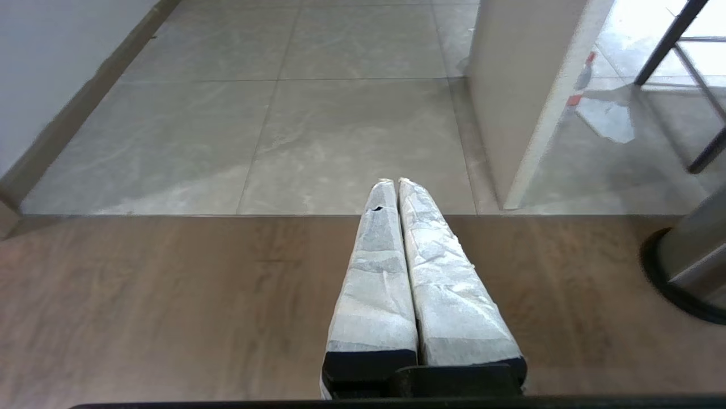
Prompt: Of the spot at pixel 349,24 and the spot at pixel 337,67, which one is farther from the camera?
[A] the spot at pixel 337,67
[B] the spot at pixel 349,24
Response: [B] the spot at pixel 349,24

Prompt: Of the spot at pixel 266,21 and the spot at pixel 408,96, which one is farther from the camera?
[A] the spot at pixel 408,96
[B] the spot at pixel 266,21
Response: [B] the spot at pixel 266,21

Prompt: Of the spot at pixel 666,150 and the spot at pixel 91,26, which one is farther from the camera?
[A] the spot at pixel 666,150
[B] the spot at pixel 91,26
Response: [B] the spot at pixel 91,26

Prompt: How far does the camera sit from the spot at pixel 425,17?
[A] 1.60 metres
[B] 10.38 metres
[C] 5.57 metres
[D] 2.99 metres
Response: [A] 1.60 metres

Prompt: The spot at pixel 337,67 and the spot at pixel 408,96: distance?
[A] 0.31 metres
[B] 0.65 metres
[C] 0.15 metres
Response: [A] 0.31 metres

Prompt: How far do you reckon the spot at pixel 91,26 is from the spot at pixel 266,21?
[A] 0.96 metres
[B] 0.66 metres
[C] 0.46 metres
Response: [B] 0.66 metres

